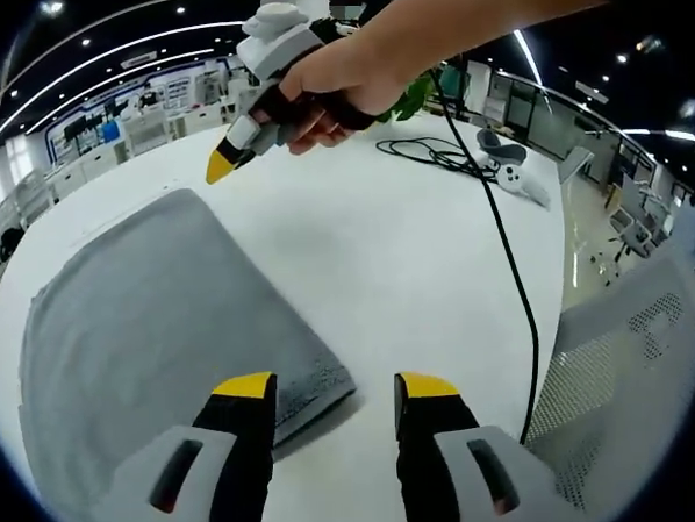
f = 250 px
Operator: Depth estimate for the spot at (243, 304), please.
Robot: 18.7 cm or so.
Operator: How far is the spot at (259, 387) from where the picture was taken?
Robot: About 8.6 cm.
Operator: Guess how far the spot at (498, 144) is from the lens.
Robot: Roughly 58.4 cm from the viewpoint.
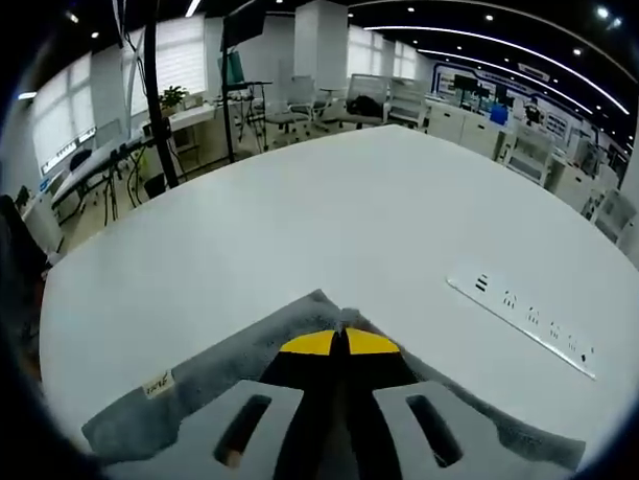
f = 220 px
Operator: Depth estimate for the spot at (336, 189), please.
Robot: 34.1 cm or so.
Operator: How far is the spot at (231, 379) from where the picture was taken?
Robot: About 13.4 cm.
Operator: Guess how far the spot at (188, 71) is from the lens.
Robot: Roughly 250.1 cm from the viewpoint.
